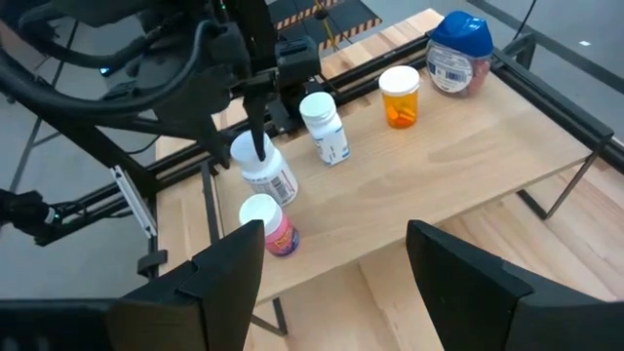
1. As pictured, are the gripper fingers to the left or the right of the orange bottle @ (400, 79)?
left
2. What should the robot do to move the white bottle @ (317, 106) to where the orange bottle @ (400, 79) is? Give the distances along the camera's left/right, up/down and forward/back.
right: 9.7 cm; up: 3.5 cm; forward: 1.4 cm
